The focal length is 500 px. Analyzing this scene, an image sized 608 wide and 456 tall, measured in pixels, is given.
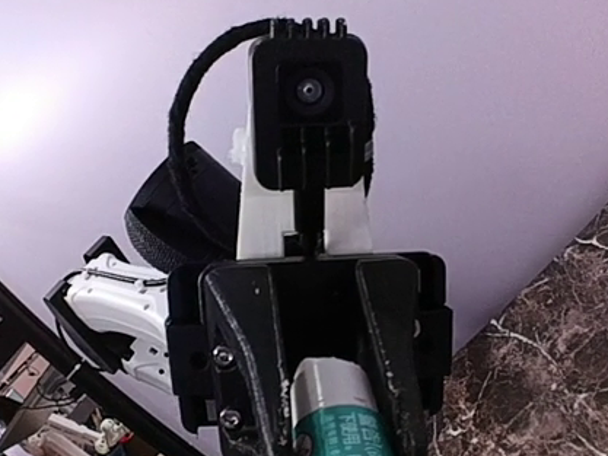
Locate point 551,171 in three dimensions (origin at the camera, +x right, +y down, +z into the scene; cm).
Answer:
(34.3, -8.3, 63.5)

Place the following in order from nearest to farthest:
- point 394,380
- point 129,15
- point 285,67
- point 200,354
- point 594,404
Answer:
point 394,380 → point 285,67 → point 200,354 → point 594,404 → point 129,15

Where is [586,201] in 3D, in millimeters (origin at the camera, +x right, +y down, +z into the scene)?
(407, -43, 642)

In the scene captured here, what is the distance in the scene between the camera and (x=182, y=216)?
9.35 inches

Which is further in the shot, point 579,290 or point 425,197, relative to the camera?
point 425,197

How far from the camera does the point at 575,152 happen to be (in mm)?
630

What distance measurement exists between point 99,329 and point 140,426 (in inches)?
13.10

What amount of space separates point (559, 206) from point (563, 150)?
0.260ft

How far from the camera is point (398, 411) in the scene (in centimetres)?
10.1

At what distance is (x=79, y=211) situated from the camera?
2.099ft

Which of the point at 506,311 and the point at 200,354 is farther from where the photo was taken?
the point at 506,311

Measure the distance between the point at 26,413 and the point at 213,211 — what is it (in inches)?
35.27

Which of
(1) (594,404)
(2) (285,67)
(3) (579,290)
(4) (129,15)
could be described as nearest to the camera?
(2) (285,67)

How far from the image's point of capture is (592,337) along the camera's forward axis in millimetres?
452

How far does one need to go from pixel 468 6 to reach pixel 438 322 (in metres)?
0.556

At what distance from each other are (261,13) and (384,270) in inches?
20.92

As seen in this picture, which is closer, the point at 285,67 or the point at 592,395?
the point at 285,67

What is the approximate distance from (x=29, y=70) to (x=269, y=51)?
604mm

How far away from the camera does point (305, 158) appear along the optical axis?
6.14 inches

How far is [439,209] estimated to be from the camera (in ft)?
2.117

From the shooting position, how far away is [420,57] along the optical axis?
1.993 feet

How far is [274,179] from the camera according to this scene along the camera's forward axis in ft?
0.519

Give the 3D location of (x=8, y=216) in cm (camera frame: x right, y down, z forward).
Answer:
(-42.8, -2.2, 63.8)
